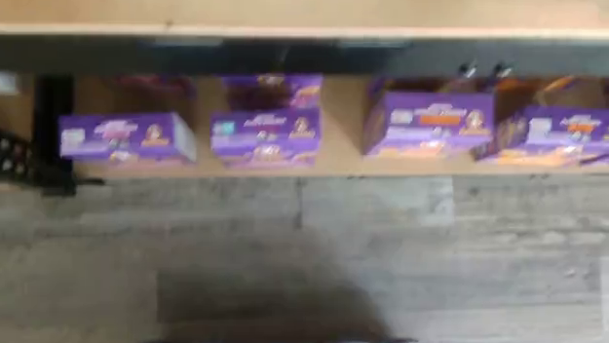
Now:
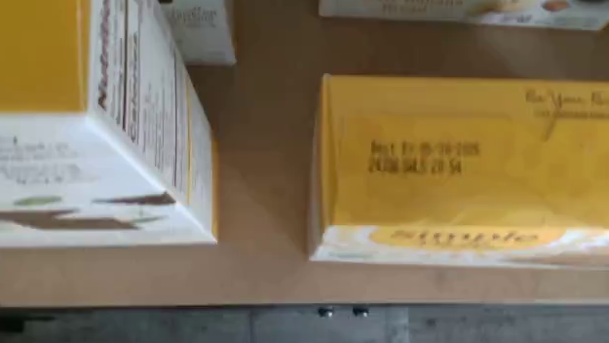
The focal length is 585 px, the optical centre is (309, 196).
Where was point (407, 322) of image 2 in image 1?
[451, 190]
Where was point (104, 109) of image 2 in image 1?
out of view
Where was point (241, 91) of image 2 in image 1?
out of view
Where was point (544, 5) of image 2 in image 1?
out of view
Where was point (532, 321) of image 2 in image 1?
[574, 189]
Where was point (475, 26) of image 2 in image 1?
out of view
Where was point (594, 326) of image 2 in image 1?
out of view
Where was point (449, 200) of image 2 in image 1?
out of view
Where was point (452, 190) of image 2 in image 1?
out of view
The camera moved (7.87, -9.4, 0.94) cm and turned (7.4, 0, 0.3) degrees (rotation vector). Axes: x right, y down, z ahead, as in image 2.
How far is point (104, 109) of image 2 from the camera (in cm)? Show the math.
Match in image 1: out of view, so can't triangulate
Depth ≈ 10.9 cm
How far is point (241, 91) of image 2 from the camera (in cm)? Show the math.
Match in image 1: out of view, so can't triangulate
Depth ≈ 30.5 cm
